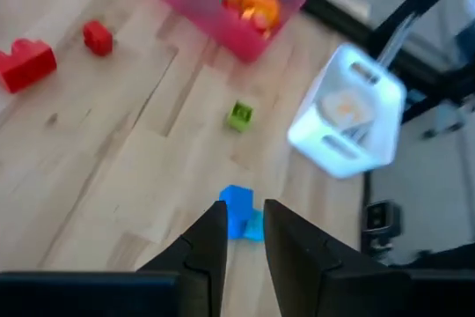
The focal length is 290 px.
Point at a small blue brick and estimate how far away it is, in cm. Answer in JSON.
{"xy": [235, 195], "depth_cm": 34.2}
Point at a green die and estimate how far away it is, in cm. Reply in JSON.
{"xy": [239, 117], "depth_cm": 41.0}
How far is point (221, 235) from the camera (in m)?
0.078
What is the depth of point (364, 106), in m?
0.490
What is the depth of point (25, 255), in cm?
26.9
